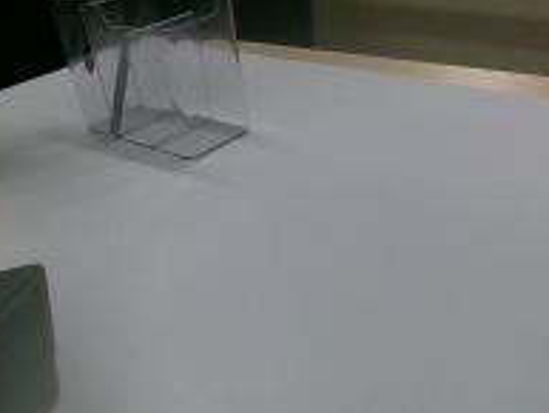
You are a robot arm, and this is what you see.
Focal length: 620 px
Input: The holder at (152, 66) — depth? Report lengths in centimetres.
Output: About 39 cm from the camera.
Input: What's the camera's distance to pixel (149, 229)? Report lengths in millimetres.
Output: It's about 340 mm away.
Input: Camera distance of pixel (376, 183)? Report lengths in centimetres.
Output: That's 35 cm.
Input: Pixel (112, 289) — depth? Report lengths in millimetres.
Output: About 293 mm.
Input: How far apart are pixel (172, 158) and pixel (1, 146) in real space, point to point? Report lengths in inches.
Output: Roughly 6 in in a straight line.
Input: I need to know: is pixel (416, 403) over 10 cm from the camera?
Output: Yes.
